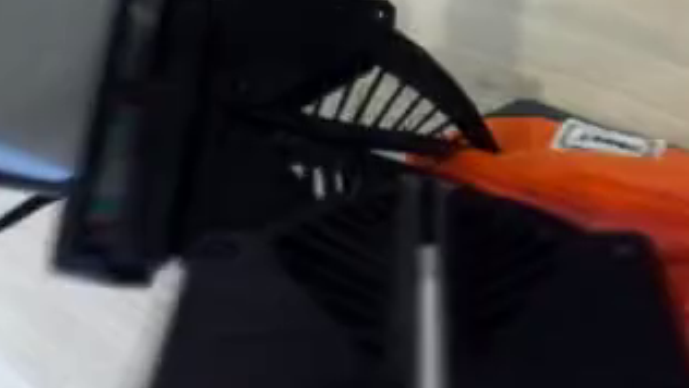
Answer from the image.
**How far apart are the spot at (42, 179) and the spot at (646, 171) in real space, point to point?
A) 10.6 inches B) 17.0 inches C) 6.6 inches D) 4.1 inches**
C) 6.6 inches

**From where this photo was taken, how far away is the spot at (57, 155)?
A) 43.9 inches B) 24.7 inches C) 13.9 inches D) 7.9 inches**
D) 7.9 inches

**Give the depth of the spot at (524, 168) relative to the camera.
A) 9.5 inches B) 5.0 inches C) 18.2 inches D) 2.6 inches**
A) 9.5 inches

**what depth is the spot at (306, 171) at
A) 4.3 inches B) 9.2 inches**
B) 9.2 inches

**What's the camera's distance to the spot at (496, 347)?
A) 2.6 inches B) 4.9 inches C) 9.4 inches D) 1.3 inches**
B) 4.9 inches

**Looking at this photo, what's the depth of the spot at (42, 179)?
A) 8.2 inches B) 5.1 inches**
A) 8.2 inches

**what depth is the spot at (646, 171) at
A) 20.0 inches B) 43.8 inches C) 9.2 inches D) 4.2 inches**
C) 9.2 inches

**From the viewpoint of this shot, is the spot at (243, 179) under 4 inches away?
A) No B) Yes**
A) No

